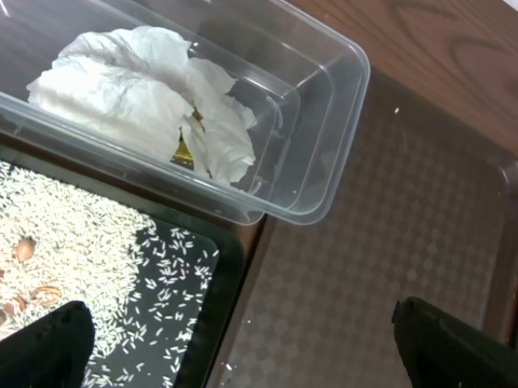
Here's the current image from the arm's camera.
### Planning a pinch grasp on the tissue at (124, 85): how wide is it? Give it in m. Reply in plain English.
About 0.135 metres, judging by the image.

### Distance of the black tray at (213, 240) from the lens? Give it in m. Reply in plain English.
Depth: 0.299 metres.

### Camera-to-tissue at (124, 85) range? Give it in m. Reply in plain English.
0.221 metres.

